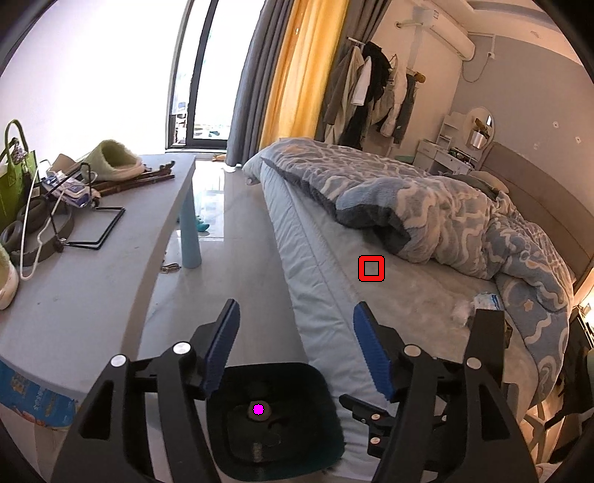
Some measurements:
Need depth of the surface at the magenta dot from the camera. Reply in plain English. Roughly 19.1 in from the viewpoint.
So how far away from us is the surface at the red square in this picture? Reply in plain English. Around 15.9 in.
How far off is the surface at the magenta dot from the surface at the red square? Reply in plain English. Just about 18.4 in.
